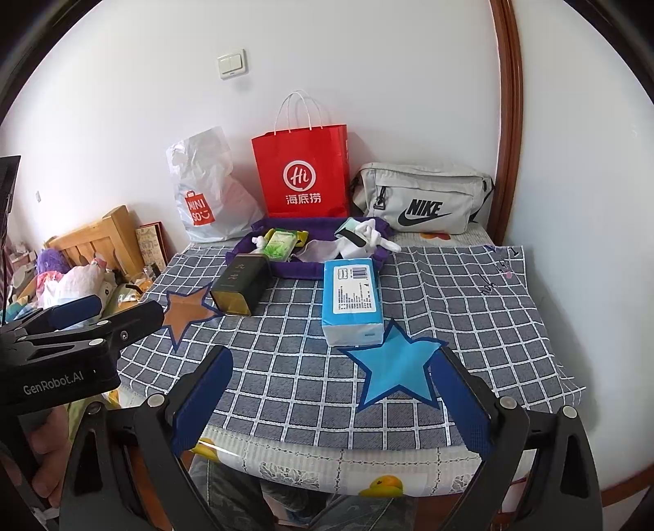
Looking at the spot at column 267, row 318 and the spot at column 195, row 187, what sits nearer the lens is the spot at column 267, row 318.
Of the spot at column 288, row 449 and the spot at column 320, row 297, the shallower in depth is the spot at column 288, row 449.
The spot at column 452, row 195 appears at a camera distance of 57.3cm.
Looking through the camera, the spot at column 207, row 279 is about 56.0cm away.
The spot at column 184, row 284 appears at a camera distance of 55.0cm.
